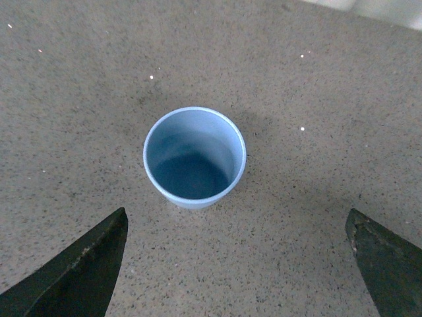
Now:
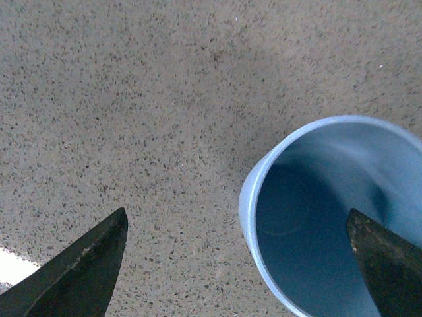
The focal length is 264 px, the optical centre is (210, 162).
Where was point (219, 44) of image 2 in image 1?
[142, 93]
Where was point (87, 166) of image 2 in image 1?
[60, 182]
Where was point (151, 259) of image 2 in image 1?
hidden
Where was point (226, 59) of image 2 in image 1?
[147, 102]
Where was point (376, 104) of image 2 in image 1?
[247, 114]
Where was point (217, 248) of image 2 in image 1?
[157, 220]
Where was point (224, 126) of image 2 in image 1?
hidden
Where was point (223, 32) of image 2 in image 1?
[144, 86]
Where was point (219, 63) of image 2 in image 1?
[144, 104]
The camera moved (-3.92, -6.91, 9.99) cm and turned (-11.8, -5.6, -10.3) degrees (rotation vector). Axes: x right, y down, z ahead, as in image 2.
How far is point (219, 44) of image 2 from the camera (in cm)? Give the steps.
Match in image 1: (142, 93)
Lens distortion: small
With the camera's turn undone = (142, 93) rotated by (11.8, 5.6, 10.3) degrees = (184, 23)
Parallax in x = 184 - 219 = -35 px
Pixels from centre = 184 - 210 = -26 px
Depth = (focal length * move right - pixels from centre * move ahead) / parallax = (264 * (-3.92) - (-26) * 9.99) / (-35) = (-1034.88 - (-259.74)) / (-35) = -775.14 / (-35) = 22.1 cm
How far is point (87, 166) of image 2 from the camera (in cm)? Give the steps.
Match in image 1: (60, 182)
Lens distortion: small
With the camera's turn undone = (60, 182) rotated by (11.8, 5.6, 10.3) degrees = (94, 104)
Parallax in y = 104 - 166 = -62 px
Pixels from centre = 104 - 162 = -58 px
Depth = (focal length * move down - pixels from centre * move ahead) / parallax = (264 * (-6.91) - (-58) * 9.99) / (-62) = (-1824.24 - (-579.42)) / (-62) = -1244.82 / (-62) = 20.1 cm
